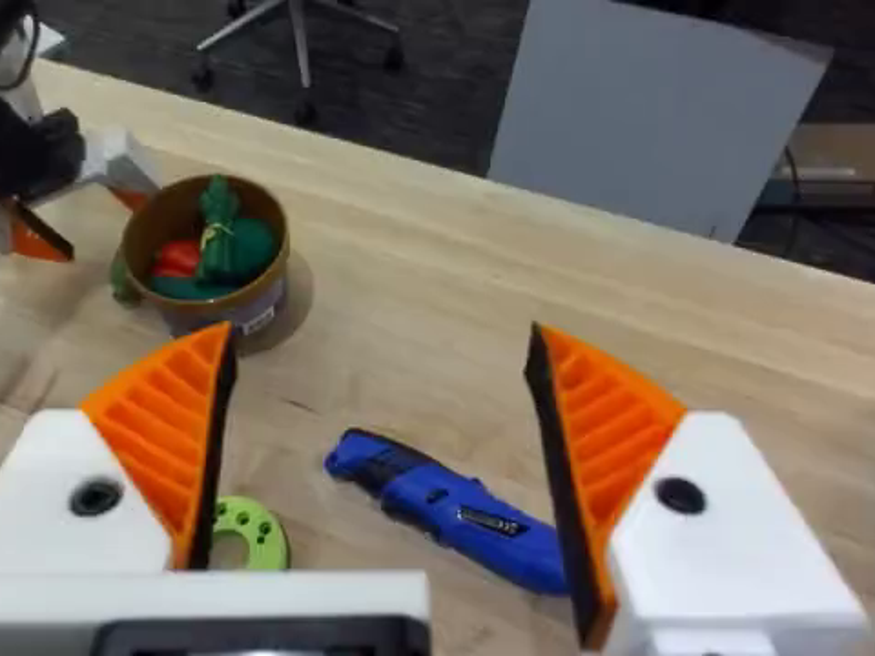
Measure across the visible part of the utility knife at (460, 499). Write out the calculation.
Physical size ≈ 5.3 cm
Endpoints: (438, 540), (472, 478)
Size in the image = √((472 - 438)² + (540 - 478)²) = 71 px
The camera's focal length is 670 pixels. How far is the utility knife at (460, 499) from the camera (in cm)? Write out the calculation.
Depth = focal length × physical size / size in the image = 670 × 5.3 / 71 = 50.0 cm
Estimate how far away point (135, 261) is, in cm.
55.5
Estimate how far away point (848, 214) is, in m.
1.842
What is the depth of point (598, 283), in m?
0.656
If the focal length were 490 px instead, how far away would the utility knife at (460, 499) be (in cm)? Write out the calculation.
Depth = focal length × physical size / size in the image = 490 × 5.3 / 71 = 36.6 cm
